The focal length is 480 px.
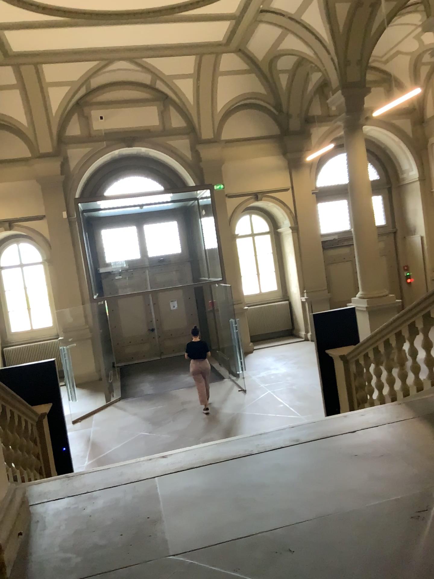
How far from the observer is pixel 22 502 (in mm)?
3051

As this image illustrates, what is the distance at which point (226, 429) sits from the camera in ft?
15.5

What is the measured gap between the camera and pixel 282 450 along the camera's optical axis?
12.1 feet

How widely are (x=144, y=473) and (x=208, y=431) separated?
1266 millimetres

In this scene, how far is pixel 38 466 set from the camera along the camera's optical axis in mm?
4266

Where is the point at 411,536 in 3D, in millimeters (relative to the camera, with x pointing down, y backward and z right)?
(1249, -2426, 974)

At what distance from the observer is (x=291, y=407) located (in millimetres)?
4965

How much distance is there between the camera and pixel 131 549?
8.71ft

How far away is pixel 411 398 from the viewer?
4301mm

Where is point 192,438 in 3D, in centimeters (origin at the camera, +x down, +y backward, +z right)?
(148, -473, -25)

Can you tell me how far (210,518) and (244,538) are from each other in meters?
0.31

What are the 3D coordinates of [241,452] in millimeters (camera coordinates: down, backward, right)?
(1269, -3719, 185)

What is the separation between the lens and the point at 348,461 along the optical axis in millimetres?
3332

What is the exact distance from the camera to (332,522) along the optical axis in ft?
8.62
